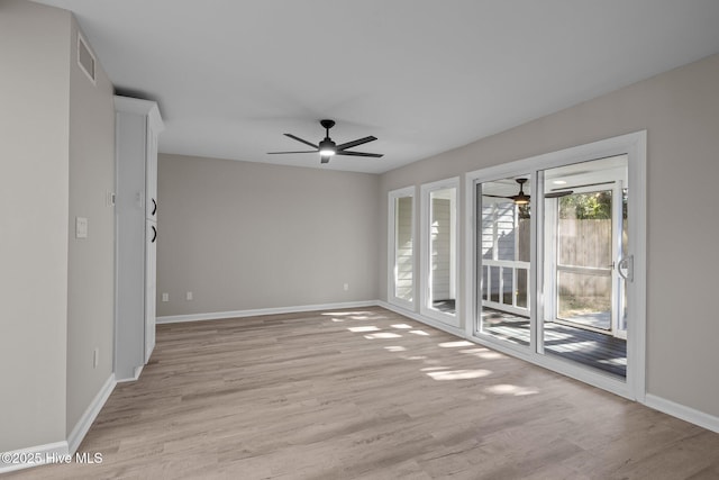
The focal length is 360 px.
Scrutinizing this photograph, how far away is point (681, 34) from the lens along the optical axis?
7.34ft

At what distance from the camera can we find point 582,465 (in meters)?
2.08

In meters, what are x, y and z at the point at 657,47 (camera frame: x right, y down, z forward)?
(2.01, -1.29, 2.40)

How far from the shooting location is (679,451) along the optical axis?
223cm

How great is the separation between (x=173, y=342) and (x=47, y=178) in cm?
296

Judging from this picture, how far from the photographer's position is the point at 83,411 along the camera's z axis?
2400 millimetres

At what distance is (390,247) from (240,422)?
446 cm

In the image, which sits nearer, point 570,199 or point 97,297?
point 97,297

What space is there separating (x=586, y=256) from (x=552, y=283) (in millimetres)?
613

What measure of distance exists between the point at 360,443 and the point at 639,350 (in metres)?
2.40

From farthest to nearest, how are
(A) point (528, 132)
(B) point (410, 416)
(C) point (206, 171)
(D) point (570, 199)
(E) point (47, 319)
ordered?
1. (C) point (206, 171)
2. (D) point (570, 199)
3. (A) point (528, 132)
4. (B) point (410, 416)
5. (E) point (47, 319)

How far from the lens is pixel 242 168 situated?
5906 millimetres

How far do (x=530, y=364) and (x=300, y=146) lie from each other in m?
3.97

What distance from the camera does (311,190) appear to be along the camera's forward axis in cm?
641

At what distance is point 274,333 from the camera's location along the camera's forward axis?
4910 mm

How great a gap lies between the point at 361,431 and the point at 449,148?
3896 millimetres

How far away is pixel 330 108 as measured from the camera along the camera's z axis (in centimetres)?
361

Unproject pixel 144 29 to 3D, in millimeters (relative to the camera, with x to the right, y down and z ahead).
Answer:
(-1368, -1336, 2262)

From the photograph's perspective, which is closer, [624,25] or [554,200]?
[624,25]

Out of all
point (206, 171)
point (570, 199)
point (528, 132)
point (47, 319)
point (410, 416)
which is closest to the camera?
point (47, 319)

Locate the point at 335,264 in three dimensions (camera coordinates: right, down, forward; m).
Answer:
(-0.45, 0.46, 6.61)

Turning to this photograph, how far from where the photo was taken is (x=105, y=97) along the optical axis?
2846 millimetres

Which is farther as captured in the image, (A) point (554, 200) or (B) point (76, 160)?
(A) point (554, 200)
